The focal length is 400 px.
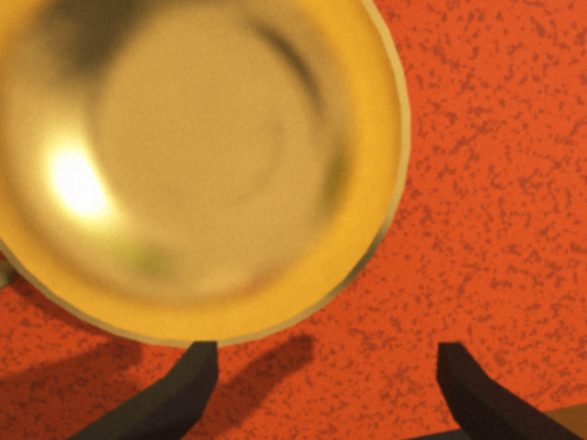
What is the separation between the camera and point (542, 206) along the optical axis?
17.4 cm

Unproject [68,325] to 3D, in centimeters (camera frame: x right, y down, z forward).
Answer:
(-10.3, 4.9, 19.9)

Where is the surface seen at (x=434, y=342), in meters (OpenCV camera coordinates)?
(0.069, 0.059, 0.191)

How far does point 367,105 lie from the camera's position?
149mm

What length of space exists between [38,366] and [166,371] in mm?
59

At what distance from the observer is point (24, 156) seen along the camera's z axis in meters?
0.159

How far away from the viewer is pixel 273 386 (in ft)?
0.658

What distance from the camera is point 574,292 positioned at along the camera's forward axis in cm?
18.2

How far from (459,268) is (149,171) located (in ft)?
0.476

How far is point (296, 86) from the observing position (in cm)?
16.5

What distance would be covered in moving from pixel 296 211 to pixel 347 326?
0.062m

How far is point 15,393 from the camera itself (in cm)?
20.8

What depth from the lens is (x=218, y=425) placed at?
207 mm

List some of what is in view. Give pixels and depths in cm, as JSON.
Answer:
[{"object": "bowl", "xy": [179, 118], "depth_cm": 17.1}]

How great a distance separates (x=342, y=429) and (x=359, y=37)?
18.1cm

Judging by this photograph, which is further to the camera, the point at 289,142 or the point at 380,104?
the point at 289,142
